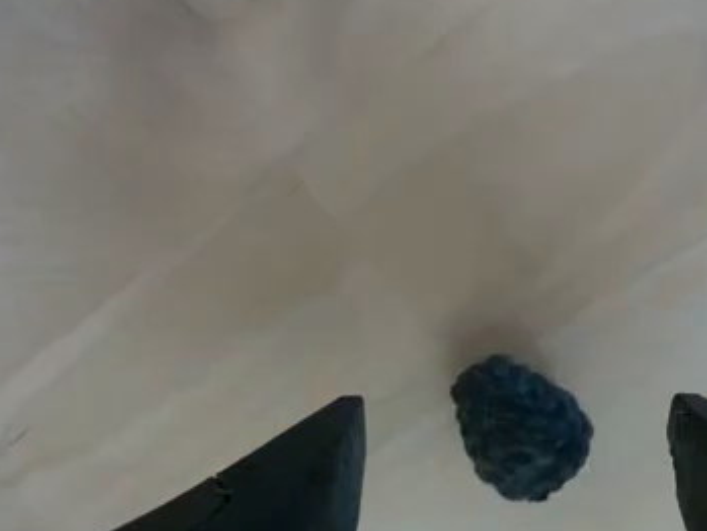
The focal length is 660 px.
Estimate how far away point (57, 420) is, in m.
0.122
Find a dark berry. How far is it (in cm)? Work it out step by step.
Location: (519, 426)
Edge pixels: (461, 372), (567, 478)
Size in pixels = √((567 − 461)² + (478 − 372)²) = 150 px
Physical size ≈ 2.9 cm
Distance = focal length × physical size / size in pixels = 660 × 2.9 / 150 = 12.8 cm
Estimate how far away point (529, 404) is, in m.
0.124
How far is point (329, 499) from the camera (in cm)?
8.7
